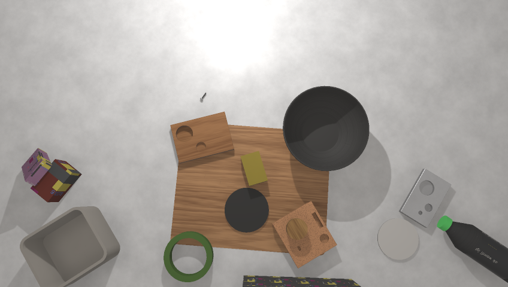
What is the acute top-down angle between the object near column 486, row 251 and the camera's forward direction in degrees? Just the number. 58
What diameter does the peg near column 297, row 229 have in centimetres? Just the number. 4
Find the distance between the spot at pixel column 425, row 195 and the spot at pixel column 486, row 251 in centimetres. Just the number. 15
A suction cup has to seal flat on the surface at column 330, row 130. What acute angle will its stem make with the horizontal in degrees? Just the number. 90
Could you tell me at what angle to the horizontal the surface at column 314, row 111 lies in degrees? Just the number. 35
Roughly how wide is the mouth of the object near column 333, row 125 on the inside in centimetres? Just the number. 17
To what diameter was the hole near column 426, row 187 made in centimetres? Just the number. 3
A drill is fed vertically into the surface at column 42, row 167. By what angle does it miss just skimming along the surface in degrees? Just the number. 48
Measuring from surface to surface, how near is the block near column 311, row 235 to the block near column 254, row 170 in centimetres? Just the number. 8
